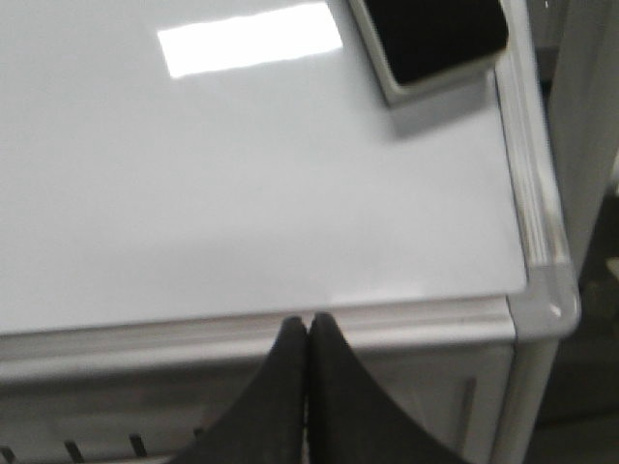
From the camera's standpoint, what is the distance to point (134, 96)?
0.722 feet

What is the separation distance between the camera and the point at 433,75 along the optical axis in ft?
0.658

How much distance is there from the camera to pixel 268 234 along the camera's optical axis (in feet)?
0.695

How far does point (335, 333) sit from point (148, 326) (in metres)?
0.131

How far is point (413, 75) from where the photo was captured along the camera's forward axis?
201 millimetres

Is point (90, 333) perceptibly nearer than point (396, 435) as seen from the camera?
No

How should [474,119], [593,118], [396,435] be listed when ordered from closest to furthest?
[396,435]
[593,118]
[474,119]

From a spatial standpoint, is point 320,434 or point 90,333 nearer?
point 320,434

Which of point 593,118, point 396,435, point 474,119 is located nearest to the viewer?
point 396,435

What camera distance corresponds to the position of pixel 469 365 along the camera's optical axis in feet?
0.785

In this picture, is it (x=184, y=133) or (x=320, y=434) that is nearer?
(x=320, y=434)

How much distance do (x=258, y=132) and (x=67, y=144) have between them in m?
0.086

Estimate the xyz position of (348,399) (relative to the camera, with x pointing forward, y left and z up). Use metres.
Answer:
(0.078, -0.006, -0.029)

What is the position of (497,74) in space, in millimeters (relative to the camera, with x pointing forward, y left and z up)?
(225, -87, 69)

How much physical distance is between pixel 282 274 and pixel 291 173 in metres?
0.046

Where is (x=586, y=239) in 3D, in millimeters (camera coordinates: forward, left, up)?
(222, -127, -8)

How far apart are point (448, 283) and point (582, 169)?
77 mm

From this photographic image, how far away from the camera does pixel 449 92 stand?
22.4 centimetres

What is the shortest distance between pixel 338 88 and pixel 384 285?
0.094 metres

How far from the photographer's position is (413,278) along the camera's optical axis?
211 millimetres

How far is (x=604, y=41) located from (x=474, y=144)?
63 millimetres

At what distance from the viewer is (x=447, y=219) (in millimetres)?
215

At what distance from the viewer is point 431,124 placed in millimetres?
222
